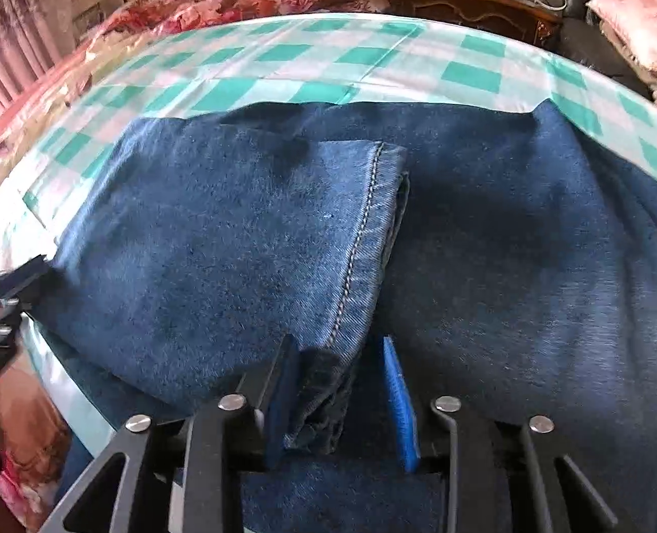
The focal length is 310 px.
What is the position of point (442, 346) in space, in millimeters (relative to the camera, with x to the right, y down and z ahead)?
(46, 33, 119)

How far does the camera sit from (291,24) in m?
0.364

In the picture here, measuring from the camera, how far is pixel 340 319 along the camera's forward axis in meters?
0.117

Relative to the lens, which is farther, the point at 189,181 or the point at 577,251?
the point at 189,181

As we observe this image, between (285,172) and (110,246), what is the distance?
13.1 centimetres

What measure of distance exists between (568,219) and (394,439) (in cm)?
14.2

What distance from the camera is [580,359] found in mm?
101

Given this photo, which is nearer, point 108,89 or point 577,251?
point 577,251

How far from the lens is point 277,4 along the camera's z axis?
682 millimetres

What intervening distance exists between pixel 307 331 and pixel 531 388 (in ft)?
0.313

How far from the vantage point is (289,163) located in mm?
167

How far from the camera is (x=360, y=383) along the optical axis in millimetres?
117

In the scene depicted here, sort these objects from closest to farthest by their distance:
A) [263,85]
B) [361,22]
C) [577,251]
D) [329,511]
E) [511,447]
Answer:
[511,447] < [329,511] < [577,251] < [263,85] < [361,22]

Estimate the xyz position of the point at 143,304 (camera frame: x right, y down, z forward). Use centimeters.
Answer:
(-10.0, 2.0, 14.7)

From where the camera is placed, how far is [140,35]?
0.608m

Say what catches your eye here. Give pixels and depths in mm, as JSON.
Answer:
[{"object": "checked sheet", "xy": [289, 54], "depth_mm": 296}]

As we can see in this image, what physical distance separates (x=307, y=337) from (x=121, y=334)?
109 mm

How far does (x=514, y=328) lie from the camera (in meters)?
0.116
